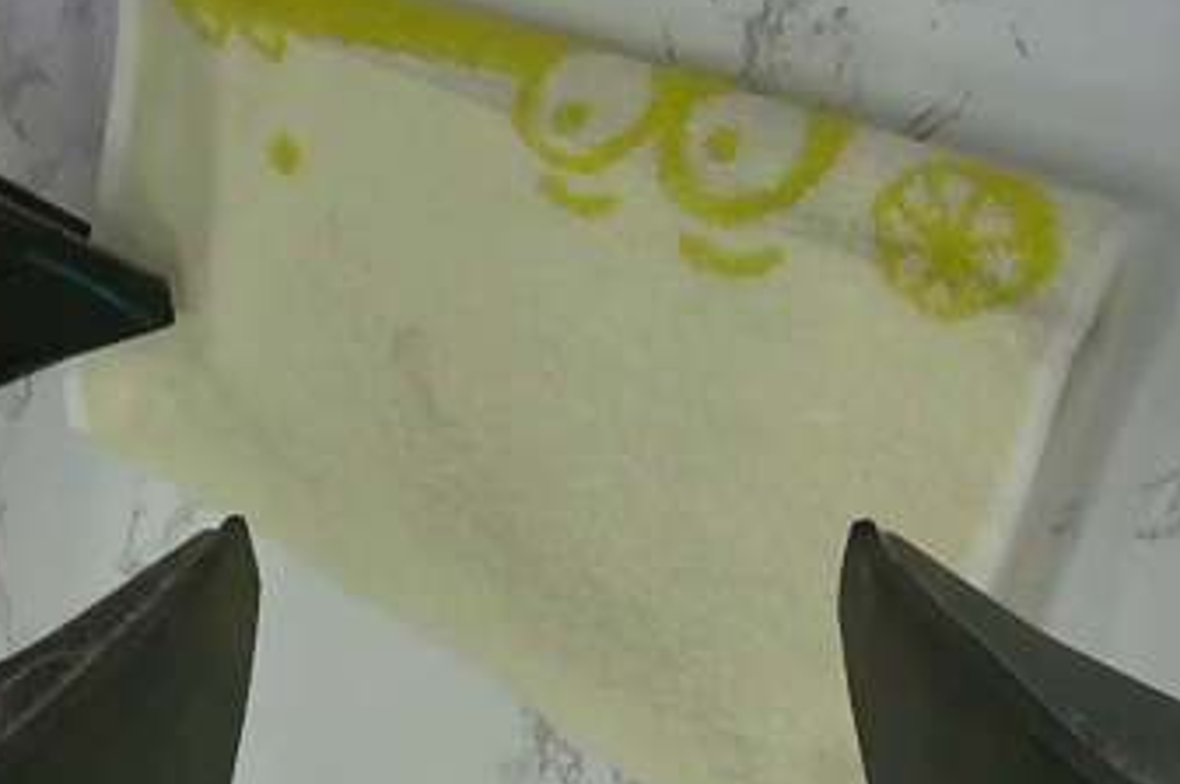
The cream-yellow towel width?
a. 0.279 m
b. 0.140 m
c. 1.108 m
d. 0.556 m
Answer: b
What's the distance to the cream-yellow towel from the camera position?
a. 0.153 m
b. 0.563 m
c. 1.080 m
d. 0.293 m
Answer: d
